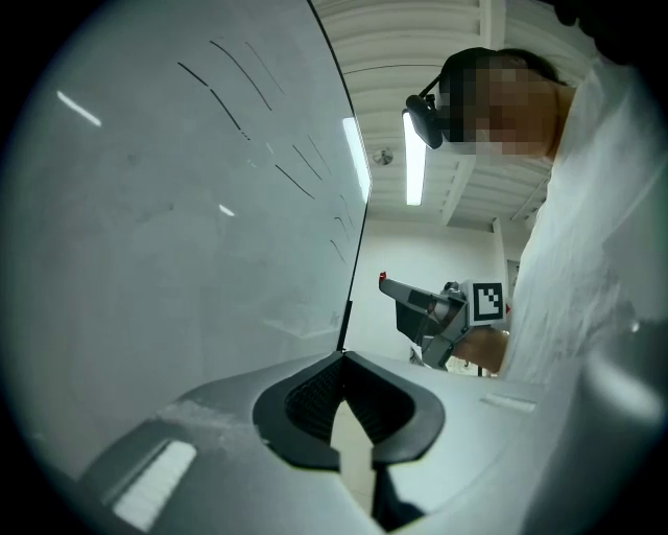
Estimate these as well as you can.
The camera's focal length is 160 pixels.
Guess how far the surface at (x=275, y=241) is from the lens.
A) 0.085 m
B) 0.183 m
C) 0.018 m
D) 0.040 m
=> B
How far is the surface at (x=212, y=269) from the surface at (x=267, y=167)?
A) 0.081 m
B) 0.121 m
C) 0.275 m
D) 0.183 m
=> B
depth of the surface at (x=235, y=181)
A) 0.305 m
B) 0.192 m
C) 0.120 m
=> C
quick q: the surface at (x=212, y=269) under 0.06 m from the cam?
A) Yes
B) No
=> B
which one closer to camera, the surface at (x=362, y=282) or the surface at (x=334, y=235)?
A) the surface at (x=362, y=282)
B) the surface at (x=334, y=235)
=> B
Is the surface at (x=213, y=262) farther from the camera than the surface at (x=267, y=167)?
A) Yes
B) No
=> B
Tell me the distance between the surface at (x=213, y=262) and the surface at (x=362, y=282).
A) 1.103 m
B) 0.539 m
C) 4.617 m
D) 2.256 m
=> D
